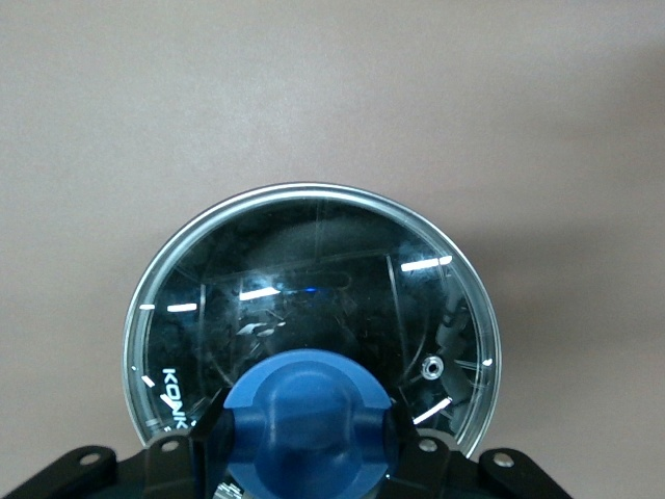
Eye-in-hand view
**Question:** what depth is the spot at (464, 66) at
(Unit: cm)
**Answer:** Around 25.2 centimetres.

**Question:** How far would I have to move to get from the spot at (19, 176) to the spot at (599, 172) in a straight line? (Unit: cm)
**Answer:** Around 37.4 centimetres.

**Question:** What distance is the spot at (19, 176) from the camera at? (Unit: cm)
**Answer:** Around 25.0 centimetres.

